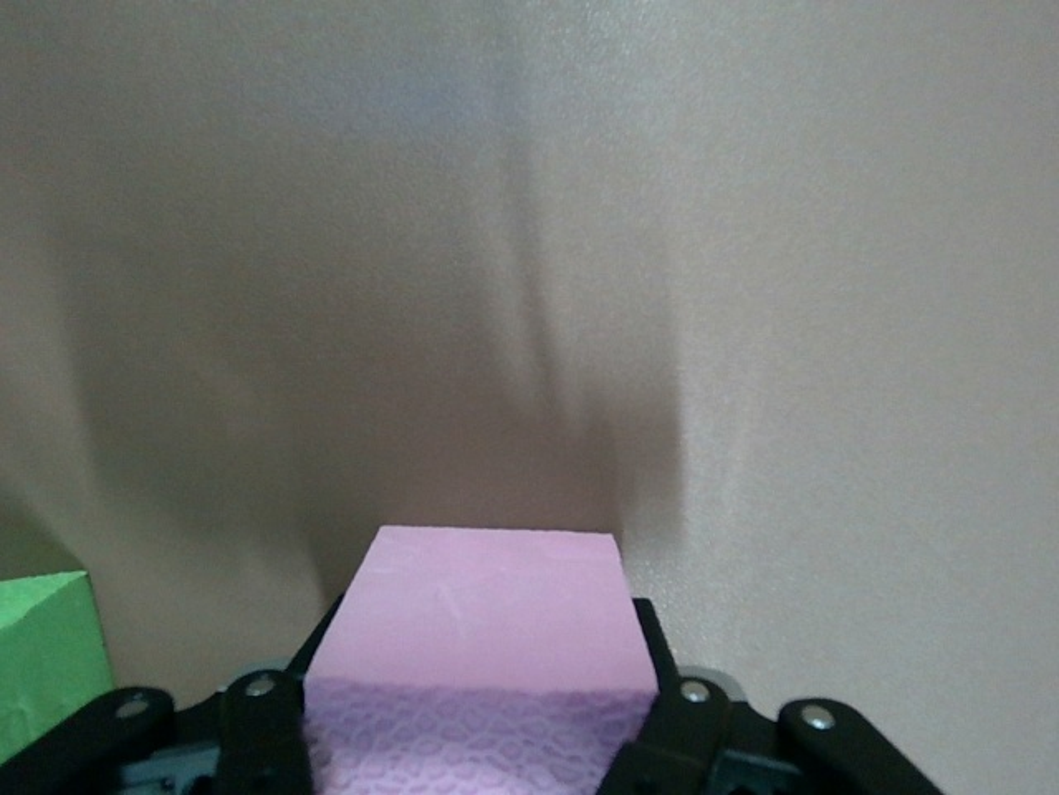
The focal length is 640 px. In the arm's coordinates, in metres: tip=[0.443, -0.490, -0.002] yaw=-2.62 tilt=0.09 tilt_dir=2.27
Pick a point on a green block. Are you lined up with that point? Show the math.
Green block: at (47, 655)
Going straight down, the gripper lands at: (495, 634)
Offset right in the picture ≈ -0.105 m
Offset up in the picture ≈ 0.007 m, ignoring height (the point only appears below the landing spot because of the viewpoint)
Picture right, in the arm's axes = (cos(yaw), sin(yaw)) = (cos(-2.62), sin(-2.62)) = (-0.867, -0.498)
Picture up, in the arm's axes = (-sin(yaw), cos(yaw)) = (0.498, -0.867)
Move = offset right × picture right + offset up × picture up = -0.105 × (-0.867, -0.498) + 0.007 × (0.498, -0.867) = (0.095, 0.046) m
Target = tip + move = (0.443, -0.490) + (0.095, 0.046) = (0.538, -0.444) m
Length of the move = √(0.095² + 0.046²) = 0.106 m
Lined up (within 0.02 m)? 0.106 ≥ 0.02, so no
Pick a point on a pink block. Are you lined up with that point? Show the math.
Pink block: at (480, 636)
Going straight down, the gripper lands at: (495, 634)
Offset right in the picture ≈ 0.000 m
Offset up in the picture ≈ 0.026 m
Picture right, in the arm's axes = (cos(yaw), sin(yaw)) = (cos(-2.62), sin(-2.62)) = (-0.867, -0.498)
Picture up, in the arm's axes = (-sin(yaw), cos(yaw)) = (0.498, -0.867)
Move = offset right × picture right + offset up × picture up = 0.000 × (-0.867, -0.498) + 0.026 × (0.498, -0.867) = (0.013, -0.023) m
Target = tip + move = (0.443, -0.490) + (0.013, -0.023) = (0.456, -0.513) m
Length of the move = √(0.013² + (-0.023)²) = 0.026 m
Lined up (within 0.02 m)? 0.026 ≥ 0.02, so no
